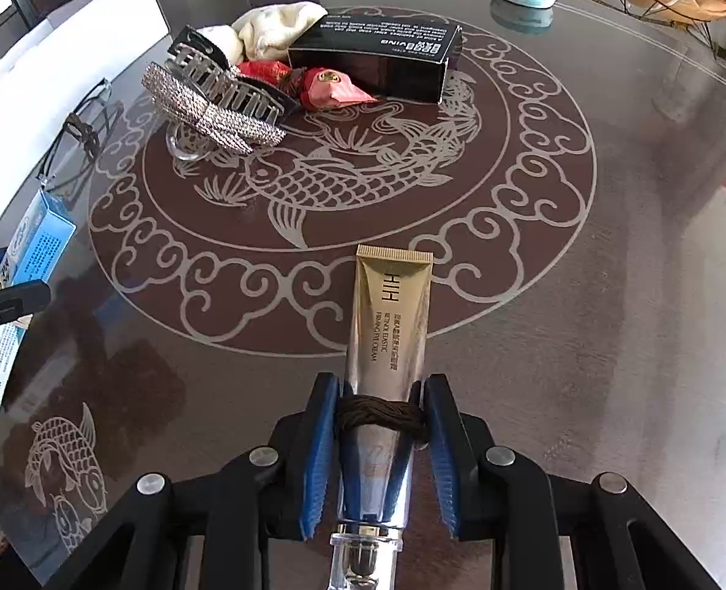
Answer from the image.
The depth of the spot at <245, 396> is 0.15 m.
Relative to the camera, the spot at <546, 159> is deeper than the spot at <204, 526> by 0.12 m.
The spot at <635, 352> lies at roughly 0.14 m from the camera.
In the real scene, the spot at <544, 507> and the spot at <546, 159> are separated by 0.19 m, point to point.
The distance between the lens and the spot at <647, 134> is 0.19 m.
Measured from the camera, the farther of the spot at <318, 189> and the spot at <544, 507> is the spot at <318, 189>.
